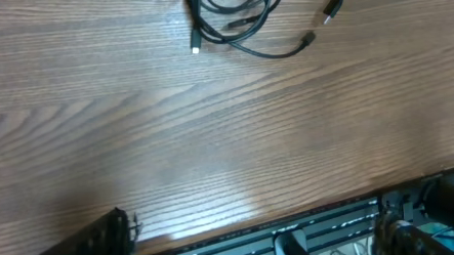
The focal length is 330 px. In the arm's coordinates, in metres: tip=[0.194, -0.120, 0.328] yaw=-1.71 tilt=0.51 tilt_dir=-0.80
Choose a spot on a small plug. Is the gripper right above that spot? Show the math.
Small plug: pixel (331, 9)
Going straight down, the gripper lands at: (168, 122)
Gap right in the image ~ 0.224 m
Gap up in the image ~ 0.157 m
Image right, in the arm's axes = (cos(yaw), sin(yaw)) = (cos(-1.71), sin(-1.71)) = (-0.139, -0.990)
Image up, in the arm's axes = (-sin(yaw), cos(yaw)) = (0.990, -0.139)
Move = gap right * image right + gap up * image up = 0.224 * (-0.139, -0.990) + 0.157 * (0.990, -0.139) = (0.124, -0.244) m
Target = tip + move = (0.194, -0.120) + (0.124, -0.244) = (0.318, -0.364) m
Distance to move = sqrt(0.124**2 + (-0.244)**2) = 0.274 m
Lined up (within 0.02 m)? 0.274 >= 0.02, so no
